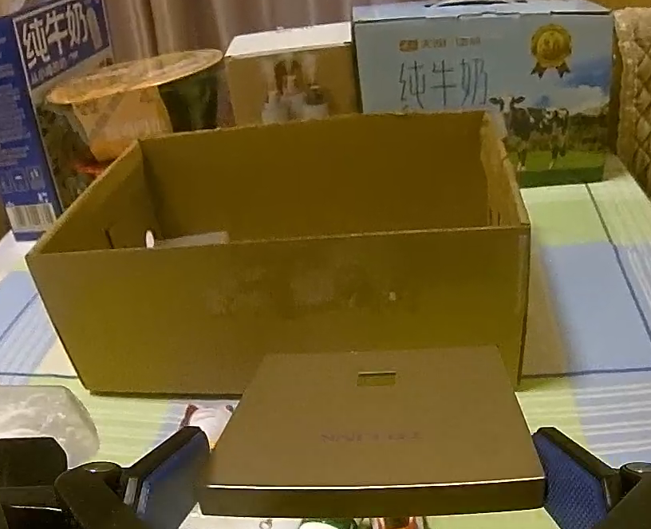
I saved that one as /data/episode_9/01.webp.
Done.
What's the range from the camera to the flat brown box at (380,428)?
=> 0.133 m
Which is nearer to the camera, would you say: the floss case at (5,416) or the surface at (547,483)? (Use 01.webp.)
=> The surface at (547,483)
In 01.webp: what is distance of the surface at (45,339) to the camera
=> 0.512 m
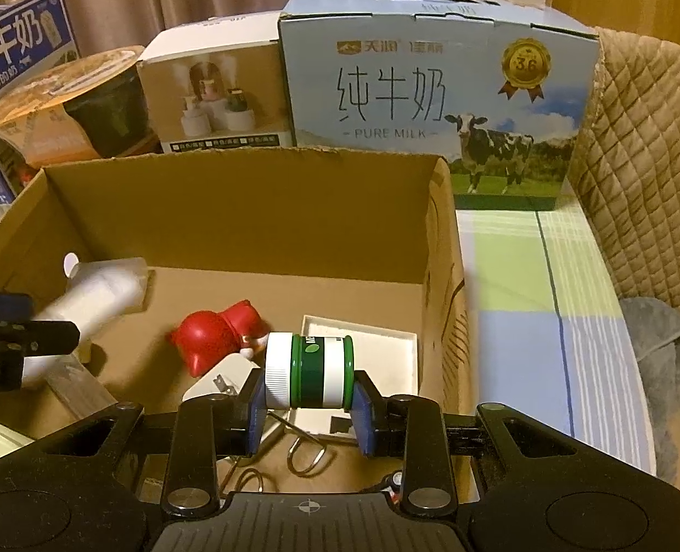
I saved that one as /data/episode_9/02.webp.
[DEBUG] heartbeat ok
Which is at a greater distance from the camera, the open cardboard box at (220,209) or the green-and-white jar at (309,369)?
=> The open cardboard box
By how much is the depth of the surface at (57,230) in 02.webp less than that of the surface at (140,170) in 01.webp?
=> 0.234 m
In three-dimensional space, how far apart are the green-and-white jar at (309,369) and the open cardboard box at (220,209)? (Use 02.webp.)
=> 0.203 m
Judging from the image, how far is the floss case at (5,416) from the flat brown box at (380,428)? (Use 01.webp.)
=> 0.141 m
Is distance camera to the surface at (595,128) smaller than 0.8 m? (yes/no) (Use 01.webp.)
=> Yes
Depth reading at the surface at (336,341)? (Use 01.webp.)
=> 0.378 m
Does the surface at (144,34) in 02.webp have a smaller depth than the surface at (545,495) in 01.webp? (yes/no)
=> No
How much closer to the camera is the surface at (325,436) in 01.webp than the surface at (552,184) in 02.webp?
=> 0.243 m
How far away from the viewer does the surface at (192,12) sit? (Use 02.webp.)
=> 1.036 m
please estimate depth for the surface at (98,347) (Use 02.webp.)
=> 0.309 m
